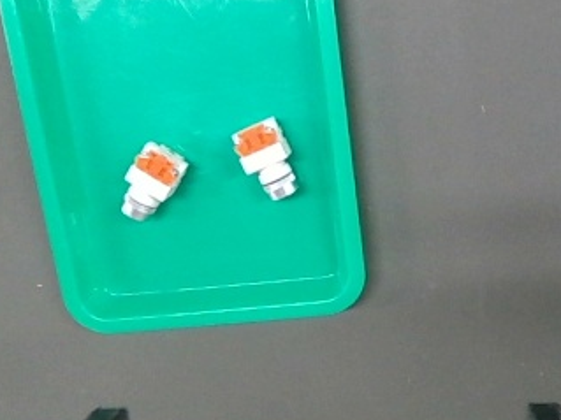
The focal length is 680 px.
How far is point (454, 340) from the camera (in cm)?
61.5
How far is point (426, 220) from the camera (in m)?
0.592
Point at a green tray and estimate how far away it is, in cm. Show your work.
Pixel: (171, 32)
Opposite edges: (28, 142), (344, 104)
Apparent span = √((344 − 28)² + (142 − 104)²) = 318 px
True span ≈ 26.7 cm
Depth = focal length × true span ÷ apparent span = 680 × 26.7 ÷ 318 = 57.1 cm
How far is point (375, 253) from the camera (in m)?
0.600
